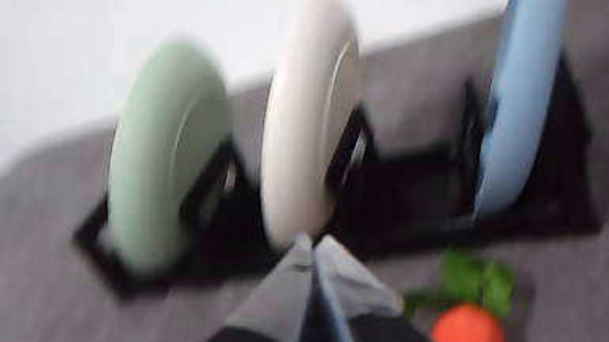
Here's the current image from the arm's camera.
hand move to the carrot at (x=470, y=341) - Right 8.1 cm, then down 17.0 cm, then forward 19.2 cm.
